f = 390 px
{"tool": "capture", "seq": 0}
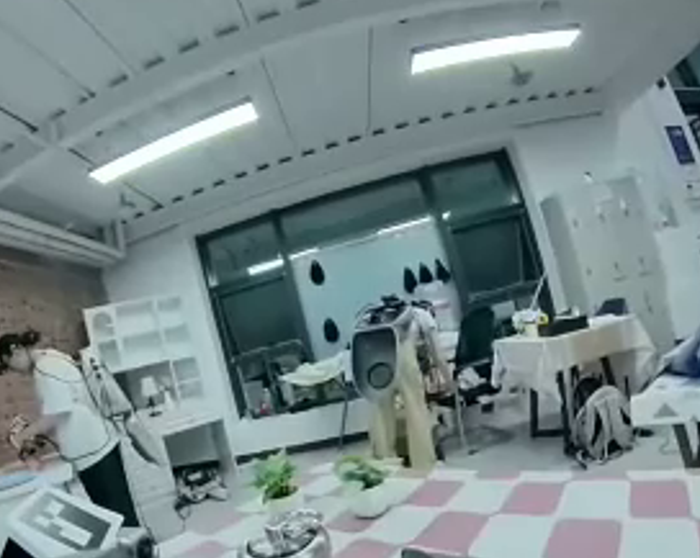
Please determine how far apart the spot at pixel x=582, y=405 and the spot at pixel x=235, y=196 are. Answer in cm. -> about 345 cm
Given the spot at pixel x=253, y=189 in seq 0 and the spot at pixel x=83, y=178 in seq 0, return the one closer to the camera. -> the spot at pixel x=83, y=178 in seq 0
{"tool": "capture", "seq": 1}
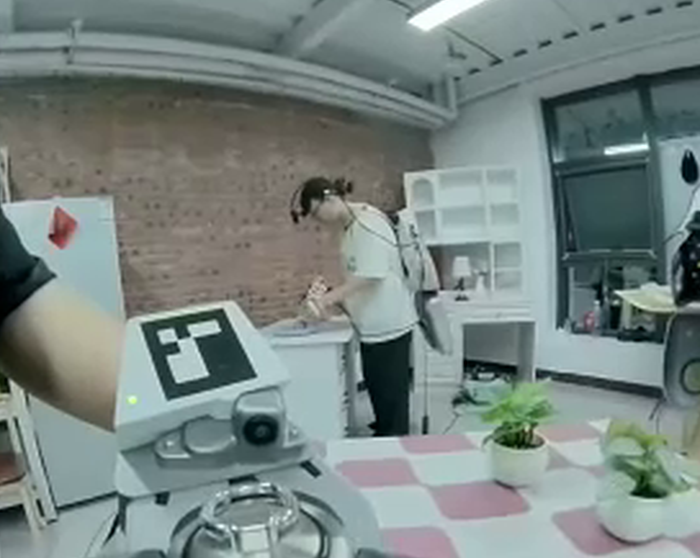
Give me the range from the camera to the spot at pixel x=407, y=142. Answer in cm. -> about 403 cm
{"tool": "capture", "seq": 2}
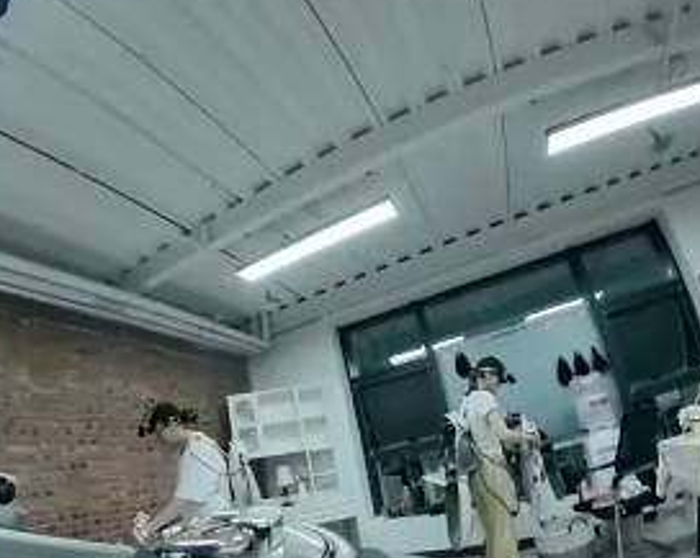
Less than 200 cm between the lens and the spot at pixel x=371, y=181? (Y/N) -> N
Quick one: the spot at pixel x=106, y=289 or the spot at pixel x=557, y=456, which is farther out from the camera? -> the spot at pixel x=557, y=456
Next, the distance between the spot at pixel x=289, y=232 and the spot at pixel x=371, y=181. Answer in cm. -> about 77 cm
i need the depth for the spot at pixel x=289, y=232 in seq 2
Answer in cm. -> about 315 cm
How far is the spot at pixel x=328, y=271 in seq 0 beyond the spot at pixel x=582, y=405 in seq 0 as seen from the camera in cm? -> about 200 cm
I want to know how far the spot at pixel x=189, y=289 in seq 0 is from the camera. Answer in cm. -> about 390 cm
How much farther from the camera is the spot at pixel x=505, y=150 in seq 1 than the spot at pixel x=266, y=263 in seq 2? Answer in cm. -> 105 cm
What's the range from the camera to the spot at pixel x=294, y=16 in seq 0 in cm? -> about 210 cm
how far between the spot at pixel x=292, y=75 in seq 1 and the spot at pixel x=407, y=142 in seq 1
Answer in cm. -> about 158 cm
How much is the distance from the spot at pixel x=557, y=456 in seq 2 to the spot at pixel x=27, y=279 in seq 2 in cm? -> about 457 cm
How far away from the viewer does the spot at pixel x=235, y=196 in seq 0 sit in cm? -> about 389 cm
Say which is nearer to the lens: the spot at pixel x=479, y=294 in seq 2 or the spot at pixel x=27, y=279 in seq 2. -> the spot at pixel x=27, y=279 in seq 2
